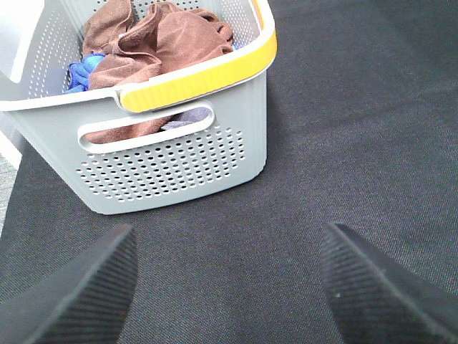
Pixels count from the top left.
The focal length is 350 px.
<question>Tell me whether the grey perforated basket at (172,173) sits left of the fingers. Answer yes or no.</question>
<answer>yes</answer>
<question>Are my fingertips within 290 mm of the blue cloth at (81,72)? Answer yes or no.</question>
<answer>no</answer>
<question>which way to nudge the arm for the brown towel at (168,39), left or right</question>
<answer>Left, as far as I can tell.</answer>
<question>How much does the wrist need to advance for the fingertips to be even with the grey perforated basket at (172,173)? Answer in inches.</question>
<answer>9.6 in more.</answer>
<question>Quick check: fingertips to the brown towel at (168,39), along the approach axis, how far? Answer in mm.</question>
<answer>Something like 429 mm.</answer>
